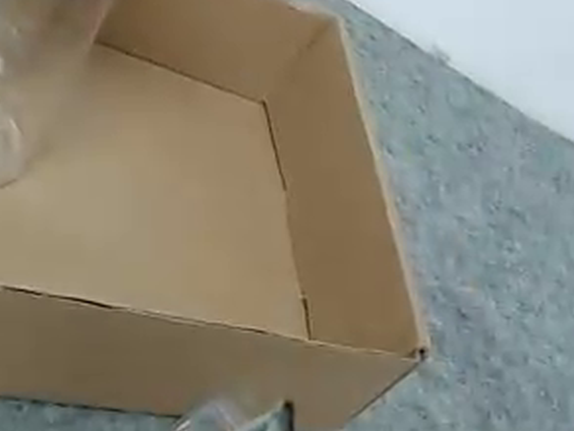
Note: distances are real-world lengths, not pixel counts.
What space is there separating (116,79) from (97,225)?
0.253ft

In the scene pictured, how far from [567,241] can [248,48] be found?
0.209 metres

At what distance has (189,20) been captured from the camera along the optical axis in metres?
0.382

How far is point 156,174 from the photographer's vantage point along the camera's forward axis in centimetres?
36.2

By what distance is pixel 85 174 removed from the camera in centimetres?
34.5

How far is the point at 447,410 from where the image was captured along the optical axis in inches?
14.20

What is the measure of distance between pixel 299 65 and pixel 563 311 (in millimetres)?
181

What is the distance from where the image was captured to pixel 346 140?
362mm

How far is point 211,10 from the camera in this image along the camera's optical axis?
1.242 ft

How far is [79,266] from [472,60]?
327 millimetres

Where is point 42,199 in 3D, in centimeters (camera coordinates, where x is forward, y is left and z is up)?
(32.8, 8.4, 0.5)

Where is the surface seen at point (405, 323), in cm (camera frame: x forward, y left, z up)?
(30.0, -4.0, -3.7)

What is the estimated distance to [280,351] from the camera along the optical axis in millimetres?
271

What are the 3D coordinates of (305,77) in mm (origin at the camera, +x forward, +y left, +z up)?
(396, -9, 59)

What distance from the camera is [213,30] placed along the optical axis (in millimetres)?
386

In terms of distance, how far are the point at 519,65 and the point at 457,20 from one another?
0.169 feet

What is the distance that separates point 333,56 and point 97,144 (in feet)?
0.336

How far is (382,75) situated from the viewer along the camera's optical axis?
495mm
